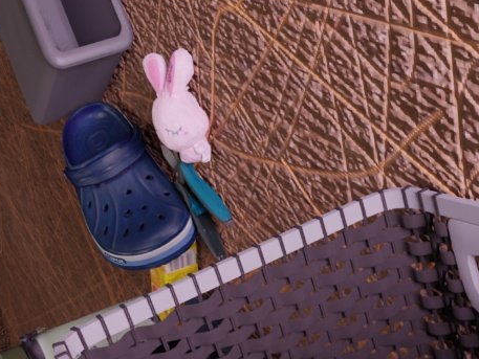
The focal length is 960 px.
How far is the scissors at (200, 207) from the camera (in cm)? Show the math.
Edge pixels: (164, 146), (216, 259)
Physical span parallel to the image plane ≈ 12.3 cm
Span in the image = √((216 - 164)² + (259 - 146)²) = 124 px
Distance from the camera = focal length × physical span / span in the image = 960 × 12.3 / 124 = 95.2 cm
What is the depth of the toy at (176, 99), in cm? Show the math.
Edge pixels: (175, 50), (195, 163)
Physical span parallel to the image plane ≈ 10.7 cm
Span in the image = √((195 - 175)² + (163 - 50)²) = 115 px
Distance from the camera = focal length × physical span / span in the image = 960 × 10.7 / 115 = 89.3 cm
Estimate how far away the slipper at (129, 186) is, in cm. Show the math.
Edge pixels: (78, 108), (162, 264)
Physical span parallel to the image plane ≈ 19.1 cm
Span in the image = √((162 - 78)² + (264 - 108)²) = 177 px
Distance from the camera = focal length × physical span / span in the image = 960 × 19.1 / 177 = 103.6 cm
